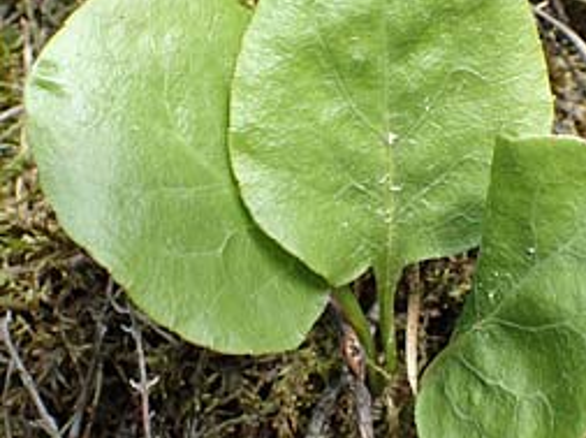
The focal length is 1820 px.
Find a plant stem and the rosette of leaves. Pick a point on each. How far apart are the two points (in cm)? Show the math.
Plant stem: pixel (387, 318), depth ≈ 20.9 cm
Rosette of leaves: pixel (357, 177), depth ≈ 20.3 cm
Offset in the image plane ≈ 1.7 cm
Depth offset = 20.9 - 20.3 = 0.6 cm
Straight-line distance = sqrt(offset in the image plane^2 + depth offset^2) = sqrt(1.7^2 + 0.6^2) = 1.8 cm
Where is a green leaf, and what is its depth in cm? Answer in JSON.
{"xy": [381, 93], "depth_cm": 20.0}
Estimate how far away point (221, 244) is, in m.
0.20
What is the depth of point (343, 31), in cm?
19.8
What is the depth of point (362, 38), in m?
0.20
